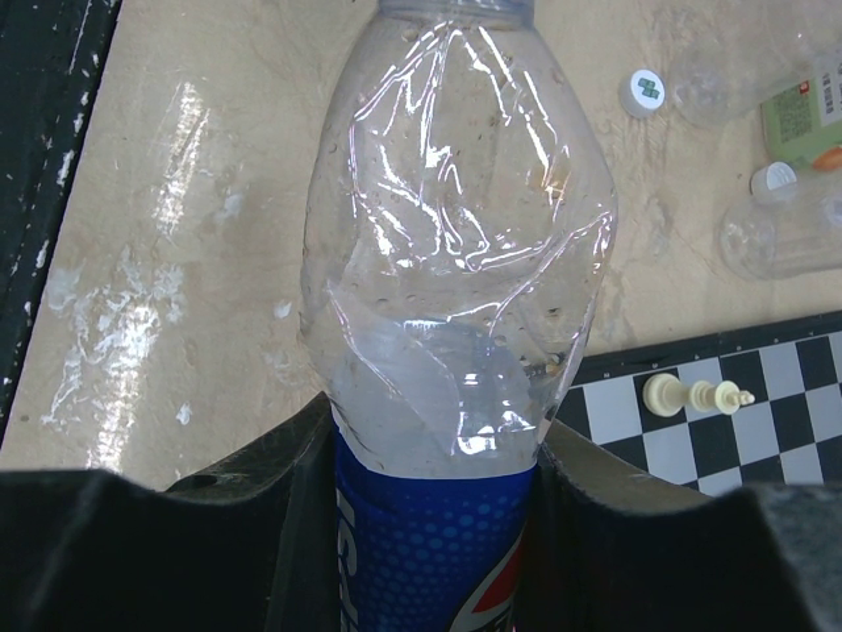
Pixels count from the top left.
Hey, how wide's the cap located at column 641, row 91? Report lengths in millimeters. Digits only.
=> 33
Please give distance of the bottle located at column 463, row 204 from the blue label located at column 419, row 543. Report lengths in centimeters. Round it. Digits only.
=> 5
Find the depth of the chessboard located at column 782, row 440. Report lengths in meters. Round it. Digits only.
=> 0.35
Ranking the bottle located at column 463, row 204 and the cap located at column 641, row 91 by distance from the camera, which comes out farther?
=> cap
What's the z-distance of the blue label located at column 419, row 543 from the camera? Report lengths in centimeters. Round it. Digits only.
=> 8
